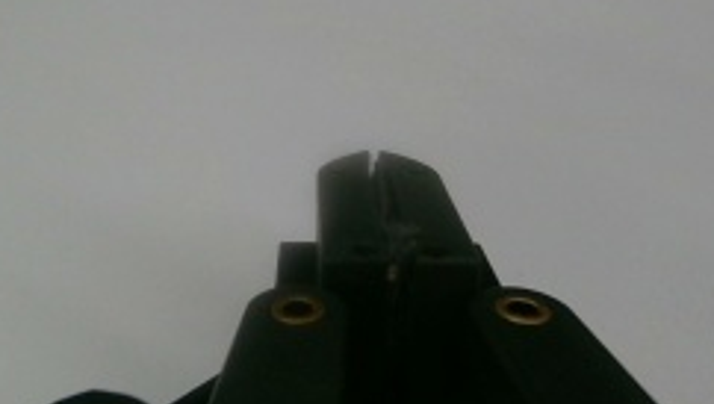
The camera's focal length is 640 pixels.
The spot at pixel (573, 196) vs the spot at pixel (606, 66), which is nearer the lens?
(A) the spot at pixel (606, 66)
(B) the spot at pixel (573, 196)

(B) the spot at pixel (573, 196)

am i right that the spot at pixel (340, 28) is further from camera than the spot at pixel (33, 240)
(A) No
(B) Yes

(B) Yes

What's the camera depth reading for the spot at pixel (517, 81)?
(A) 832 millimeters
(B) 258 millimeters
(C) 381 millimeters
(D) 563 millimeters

(B) 258 millimeters

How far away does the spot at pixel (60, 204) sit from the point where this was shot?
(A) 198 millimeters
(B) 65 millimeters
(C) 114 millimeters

(A) 198 millimeters

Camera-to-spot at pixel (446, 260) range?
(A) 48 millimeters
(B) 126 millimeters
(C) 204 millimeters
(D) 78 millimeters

(D) 78 millimeters

